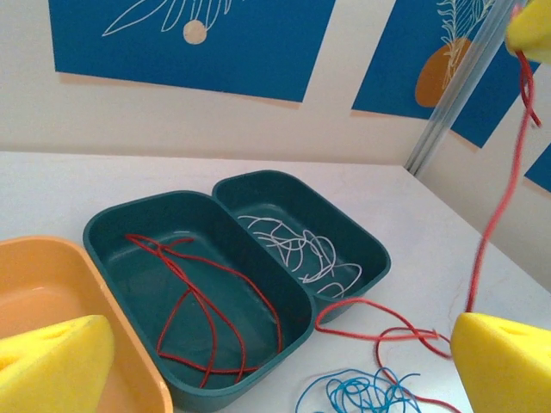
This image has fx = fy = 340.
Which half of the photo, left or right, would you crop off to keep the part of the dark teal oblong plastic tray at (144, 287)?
right
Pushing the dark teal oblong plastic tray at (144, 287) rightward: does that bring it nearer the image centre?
yes
